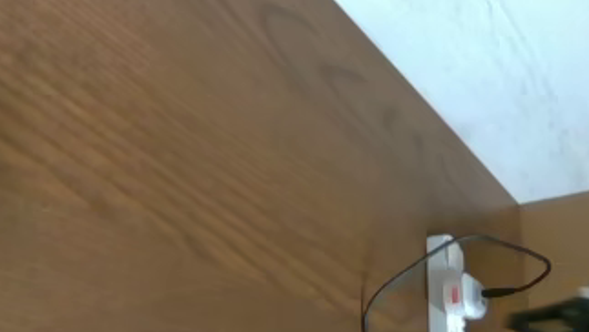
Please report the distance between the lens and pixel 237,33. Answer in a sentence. In camera coordinates, pixel 237,33 has a depth of 20.7 inches.
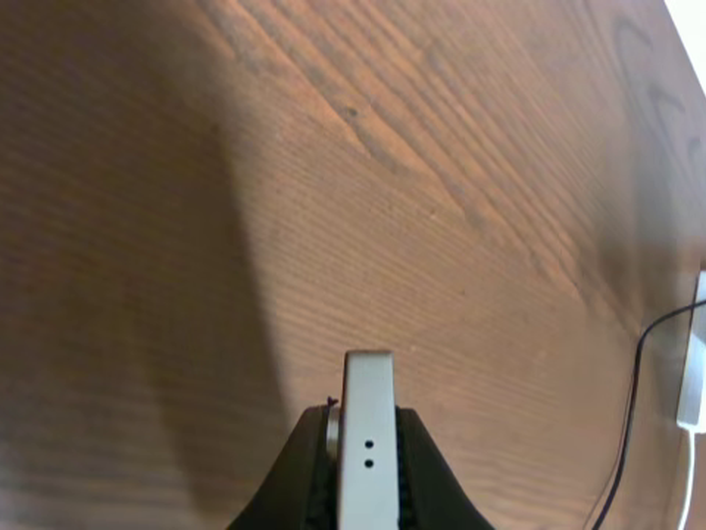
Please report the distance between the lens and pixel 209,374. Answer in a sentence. In camera coordinates, pixel 209,374 has a depth of 7.6 inches.
